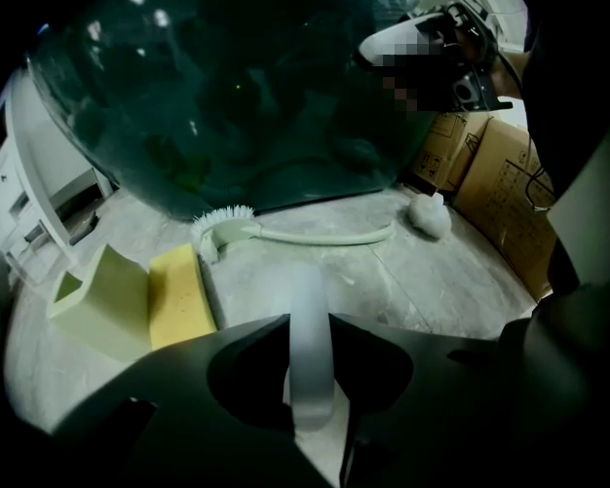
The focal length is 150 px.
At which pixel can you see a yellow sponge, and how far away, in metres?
(180, 298), 0.130 metres

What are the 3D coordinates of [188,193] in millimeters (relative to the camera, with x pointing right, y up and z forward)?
(-199, 87, 205)

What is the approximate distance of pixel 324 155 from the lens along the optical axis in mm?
254

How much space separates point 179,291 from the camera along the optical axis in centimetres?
13.5

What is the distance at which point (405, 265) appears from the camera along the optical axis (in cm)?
23.4

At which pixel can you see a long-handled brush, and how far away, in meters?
(317, 238), 0.237 meters

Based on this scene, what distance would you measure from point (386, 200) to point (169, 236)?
0.583 meters

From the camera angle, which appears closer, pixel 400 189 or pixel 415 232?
pixel 415 232

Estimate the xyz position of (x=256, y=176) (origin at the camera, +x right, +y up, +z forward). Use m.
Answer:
(-0.084, 0.117, 0.235)

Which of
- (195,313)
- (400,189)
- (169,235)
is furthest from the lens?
(400,189)

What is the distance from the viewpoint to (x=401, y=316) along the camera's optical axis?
16.7cm

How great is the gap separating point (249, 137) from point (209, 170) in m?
0.082

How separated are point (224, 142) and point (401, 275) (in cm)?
34.4

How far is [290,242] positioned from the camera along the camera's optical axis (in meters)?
0.238

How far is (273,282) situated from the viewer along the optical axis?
0.190m

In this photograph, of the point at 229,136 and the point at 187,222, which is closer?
the point at 229,136

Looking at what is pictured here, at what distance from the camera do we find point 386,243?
27.3 centimetres

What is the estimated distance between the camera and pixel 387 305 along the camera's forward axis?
179mm

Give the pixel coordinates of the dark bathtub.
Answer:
(235, 103)

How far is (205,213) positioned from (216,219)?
0.076m
